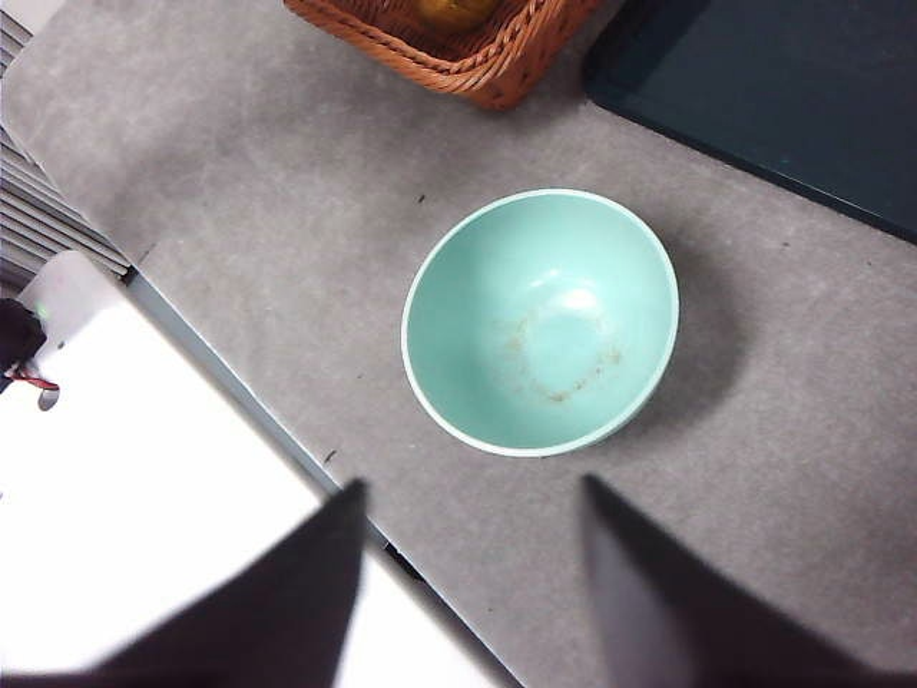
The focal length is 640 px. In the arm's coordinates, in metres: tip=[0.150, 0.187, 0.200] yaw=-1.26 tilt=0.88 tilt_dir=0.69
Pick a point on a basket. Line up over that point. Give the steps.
Basket: pixel (495, 69)
Spot straight below the gripper: (640, 574)
Error right in the image: about -0.035 m
Error up in the image: about 0.227 m
Image right, in the arm's axes = (cos(yaw), sin(yaw)) = (cos(-1.26), sin(-1.26)) = (0.306, -0.952)
Image up, in the arm's axes = (-sin(yaw), cos(yaw)) = (0.952, 0.306)
Move = error right * image right + error up * image up = -0.035 * (0.306, -0.952) + 0.227 * (0.952, 0.306) = (0.205, 0.103) m
Target = tip + move = (0.150, 0.187) + (0.205, 0.103) = (0.355, 0.290) m
Length of the move = sqrt(0.205^2 + 0.103^2) = 0.229 m
Lined up to begin with (within 0.02 m)? 0.229 >= 0.02, so no
